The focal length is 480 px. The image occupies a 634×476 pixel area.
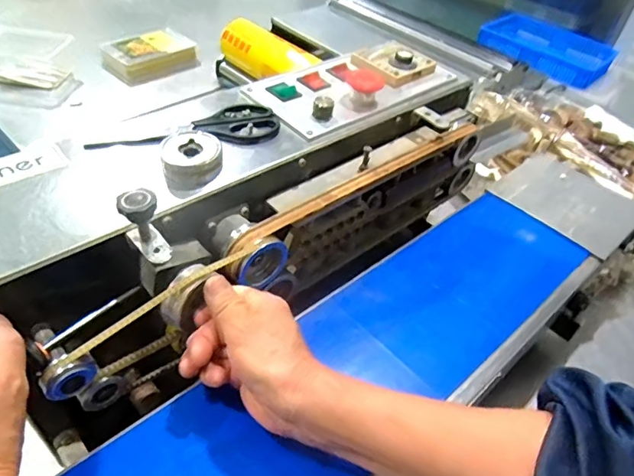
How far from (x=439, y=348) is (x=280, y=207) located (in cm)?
19.0

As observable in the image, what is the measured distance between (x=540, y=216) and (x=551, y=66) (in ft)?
7.020

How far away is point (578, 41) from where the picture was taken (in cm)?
243.4

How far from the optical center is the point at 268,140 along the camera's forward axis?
43.2 centimetres

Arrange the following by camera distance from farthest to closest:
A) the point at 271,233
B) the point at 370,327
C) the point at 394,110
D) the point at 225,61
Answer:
1. the point at 225,61
2. the point at 394,110
3. the point at 370,327
4. the point at 271,233

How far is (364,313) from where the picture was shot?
0.440 metres

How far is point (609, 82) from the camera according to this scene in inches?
89.64

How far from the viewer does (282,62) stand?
0.911 meters

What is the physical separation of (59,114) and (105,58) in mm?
203

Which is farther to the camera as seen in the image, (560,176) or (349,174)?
(560,176)

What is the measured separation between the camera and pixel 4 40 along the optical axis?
0.944m

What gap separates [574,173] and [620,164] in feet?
0.471

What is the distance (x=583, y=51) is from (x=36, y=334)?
110.91 inches

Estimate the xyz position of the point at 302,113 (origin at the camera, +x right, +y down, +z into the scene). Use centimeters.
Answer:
(-1.4, -12.2, 46.8)

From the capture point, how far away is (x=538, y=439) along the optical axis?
0.867 ft

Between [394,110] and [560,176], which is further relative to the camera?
[560,176]

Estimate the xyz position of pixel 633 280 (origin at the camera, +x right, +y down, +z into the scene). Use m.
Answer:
(0.464, 0.062, 0.701)

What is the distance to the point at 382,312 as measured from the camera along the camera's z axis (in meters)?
0.443

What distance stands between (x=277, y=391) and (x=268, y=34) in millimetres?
796

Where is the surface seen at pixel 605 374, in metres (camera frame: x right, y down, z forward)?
(0.370, 0.175, 0.614)

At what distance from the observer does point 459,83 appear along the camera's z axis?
561 mm

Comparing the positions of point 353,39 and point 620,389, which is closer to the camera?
point 620,389

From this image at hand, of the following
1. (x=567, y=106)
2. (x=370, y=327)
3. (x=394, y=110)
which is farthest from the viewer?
(x=567, y=106)
